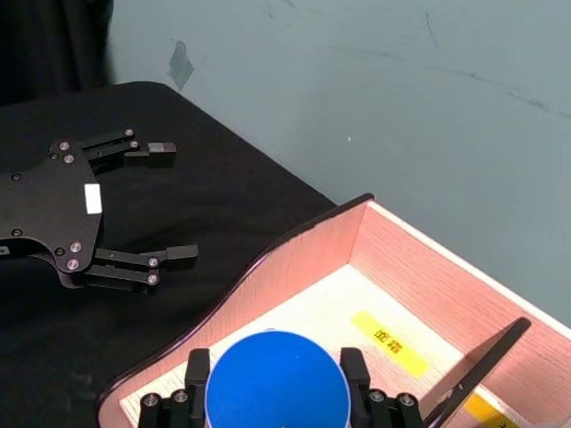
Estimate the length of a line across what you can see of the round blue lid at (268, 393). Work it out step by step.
Physical size ≈ 4.5 cm
Edge pixels: (207, 394), (348, 392)
Apparent size = √((348 - 207)² + (394 - 392)²) = 141 px
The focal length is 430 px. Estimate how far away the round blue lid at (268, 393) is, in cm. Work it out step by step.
Distance from the camera = focal length · physical size / apparent size = 430 · 4.5 / 141 = 13.7 cm
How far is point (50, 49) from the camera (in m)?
0.769
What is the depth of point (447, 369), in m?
0.240
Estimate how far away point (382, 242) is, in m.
0.267
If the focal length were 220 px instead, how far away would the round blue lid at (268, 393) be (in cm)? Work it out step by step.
Distance from the camera = focal length · physical size / apparent size = 220 · 4.5 / 141 = 7.0 cm
